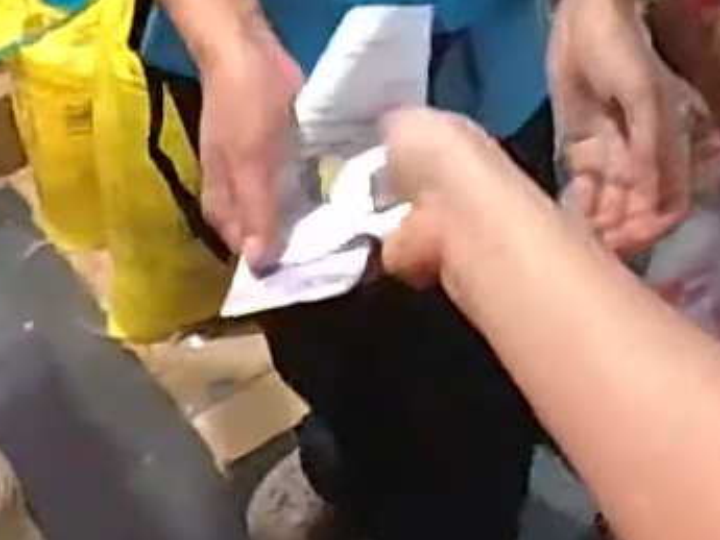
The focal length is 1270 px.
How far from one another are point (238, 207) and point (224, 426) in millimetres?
1228

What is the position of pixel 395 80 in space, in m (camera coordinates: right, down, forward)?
(0.017, -0.094, 0.630)

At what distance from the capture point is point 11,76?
2.00 m

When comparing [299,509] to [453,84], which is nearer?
[453,84]

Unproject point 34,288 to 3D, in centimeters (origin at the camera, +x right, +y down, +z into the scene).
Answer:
(-52.4, 3.0, 200.9)

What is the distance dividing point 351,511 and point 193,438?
13.73 inches

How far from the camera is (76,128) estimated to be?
1.92 metres

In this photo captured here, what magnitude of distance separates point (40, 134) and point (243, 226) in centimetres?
146.9

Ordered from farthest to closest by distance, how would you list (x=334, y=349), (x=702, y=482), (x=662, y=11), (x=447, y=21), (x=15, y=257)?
1. (x=15, y=257)
2. (x=334, y=349)
3. (x=662, y=11)
4. (x=447, y=21)
5. (x=702, y=482)

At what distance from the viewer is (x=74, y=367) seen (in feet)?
6.29

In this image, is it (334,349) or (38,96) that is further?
(38,96)

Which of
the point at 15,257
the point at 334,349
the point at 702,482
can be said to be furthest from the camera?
the point at 15,257

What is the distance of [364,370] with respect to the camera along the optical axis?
5.060 ft

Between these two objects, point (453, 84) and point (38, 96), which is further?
point (38, 96)

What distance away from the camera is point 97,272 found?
2085mm

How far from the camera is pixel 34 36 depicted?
1.95 meters

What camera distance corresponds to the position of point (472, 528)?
1.51 m

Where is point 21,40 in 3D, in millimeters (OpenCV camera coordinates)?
(-532, -361, 1969)

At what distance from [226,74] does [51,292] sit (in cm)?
143.2

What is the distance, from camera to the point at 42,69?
6.375 feet

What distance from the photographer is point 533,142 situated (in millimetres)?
874

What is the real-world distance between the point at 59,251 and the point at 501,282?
1721 mm

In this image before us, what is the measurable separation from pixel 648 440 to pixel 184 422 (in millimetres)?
1464
